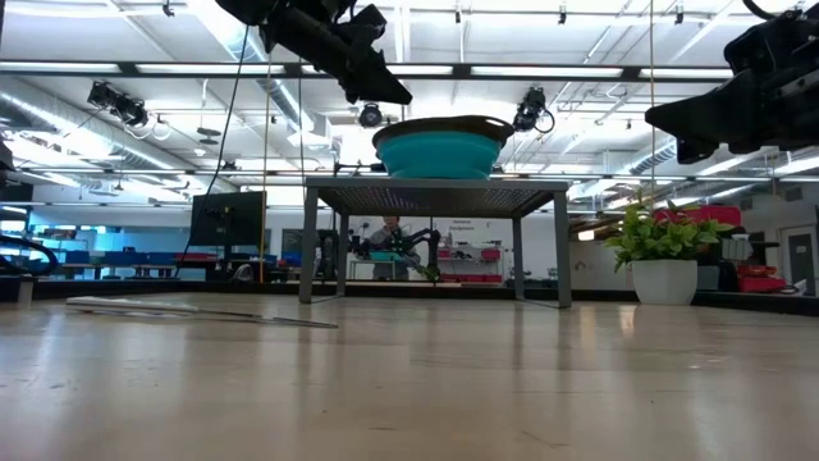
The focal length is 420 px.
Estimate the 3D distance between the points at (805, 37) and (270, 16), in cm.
60.6
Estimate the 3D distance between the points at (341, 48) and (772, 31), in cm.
46.6
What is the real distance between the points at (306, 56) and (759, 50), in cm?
51.0
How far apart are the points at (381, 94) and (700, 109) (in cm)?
37.9
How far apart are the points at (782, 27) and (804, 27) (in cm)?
1.5
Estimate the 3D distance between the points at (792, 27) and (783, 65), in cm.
3.1
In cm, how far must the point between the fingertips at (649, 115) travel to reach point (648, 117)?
0.1
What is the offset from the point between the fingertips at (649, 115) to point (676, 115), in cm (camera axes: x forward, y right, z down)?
-1.1, 1.8, 0.3
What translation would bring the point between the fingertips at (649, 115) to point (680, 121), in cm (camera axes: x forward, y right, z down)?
-1.2, 2.1, 0.8
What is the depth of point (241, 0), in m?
0.535
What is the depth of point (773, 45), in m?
0.365
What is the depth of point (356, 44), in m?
0.510
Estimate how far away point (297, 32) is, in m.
0.562
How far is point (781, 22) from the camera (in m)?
0.362
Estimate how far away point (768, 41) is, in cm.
36.5
